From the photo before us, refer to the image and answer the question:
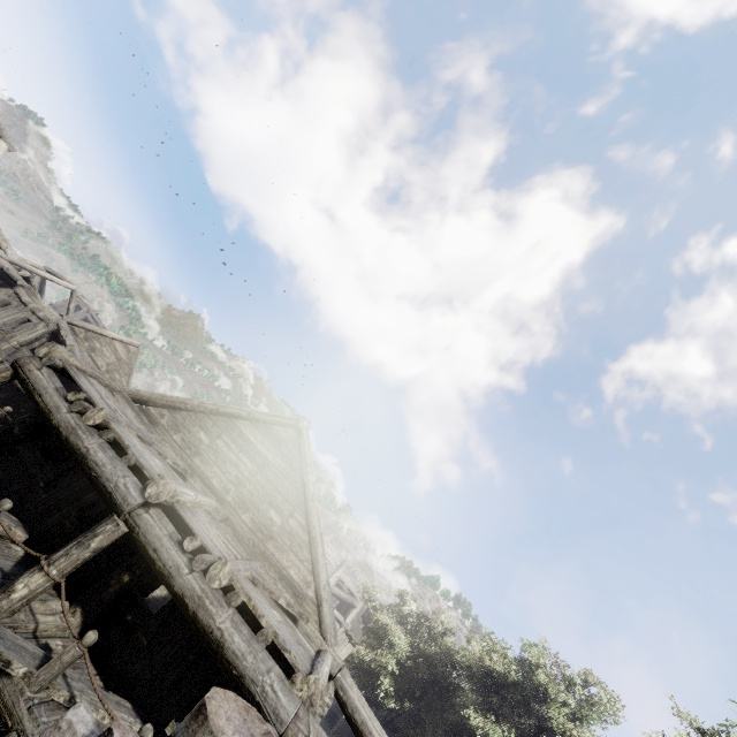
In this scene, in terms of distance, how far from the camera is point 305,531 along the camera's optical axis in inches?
354

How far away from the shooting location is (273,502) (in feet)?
30.5

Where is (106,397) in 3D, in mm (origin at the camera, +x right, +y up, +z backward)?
(-6271, -703, -8820)

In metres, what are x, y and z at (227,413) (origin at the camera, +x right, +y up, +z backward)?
(-4.03, -1.30, -10.52)

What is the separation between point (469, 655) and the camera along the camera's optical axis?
630 inches

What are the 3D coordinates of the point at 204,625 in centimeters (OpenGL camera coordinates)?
(-256, -402, -575)

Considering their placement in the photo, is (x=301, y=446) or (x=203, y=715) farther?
(x=301, y=446)

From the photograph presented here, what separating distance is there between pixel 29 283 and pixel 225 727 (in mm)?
30489

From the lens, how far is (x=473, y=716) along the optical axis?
1429cm

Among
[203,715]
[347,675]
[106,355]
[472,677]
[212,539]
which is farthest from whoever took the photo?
[106,355]

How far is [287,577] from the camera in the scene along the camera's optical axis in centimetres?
837

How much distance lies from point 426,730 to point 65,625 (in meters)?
15.4

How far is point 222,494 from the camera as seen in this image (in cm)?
927

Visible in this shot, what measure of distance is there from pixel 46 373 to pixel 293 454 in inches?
227

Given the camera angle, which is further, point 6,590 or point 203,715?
point 6,590

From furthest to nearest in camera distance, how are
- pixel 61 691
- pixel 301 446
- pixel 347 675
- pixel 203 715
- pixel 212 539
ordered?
pixel 301 446, pixel 347 675, pixel 212 539, pixel 61 691, pixel 203 715

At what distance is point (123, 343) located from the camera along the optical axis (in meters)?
24.9

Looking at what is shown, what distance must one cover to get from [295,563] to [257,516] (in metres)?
1.46

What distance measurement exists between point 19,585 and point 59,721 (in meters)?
2.78

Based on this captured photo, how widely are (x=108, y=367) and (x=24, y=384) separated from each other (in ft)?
66.5

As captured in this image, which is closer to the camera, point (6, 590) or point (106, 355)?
point (6, 590)

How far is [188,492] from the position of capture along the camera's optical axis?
24.3 ft

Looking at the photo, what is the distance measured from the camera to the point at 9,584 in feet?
18.0
